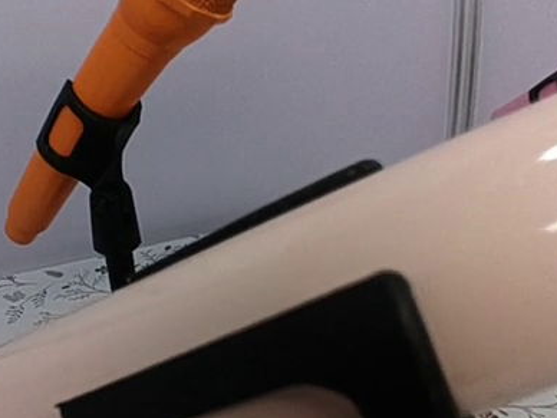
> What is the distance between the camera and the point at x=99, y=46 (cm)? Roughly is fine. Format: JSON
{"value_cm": 20}
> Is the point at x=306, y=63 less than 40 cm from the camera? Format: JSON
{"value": false}
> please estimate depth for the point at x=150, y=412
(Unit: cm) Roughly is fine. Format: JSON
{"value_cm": 5}
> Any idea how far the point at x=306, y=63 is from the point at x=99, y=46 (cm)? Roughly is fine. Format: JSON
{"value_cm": 42}
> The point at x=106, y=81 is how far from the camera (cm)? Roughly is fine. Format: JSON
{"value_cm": 21}
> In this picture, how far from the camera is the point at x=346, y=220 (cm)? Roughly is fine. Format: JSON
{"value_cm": 5}
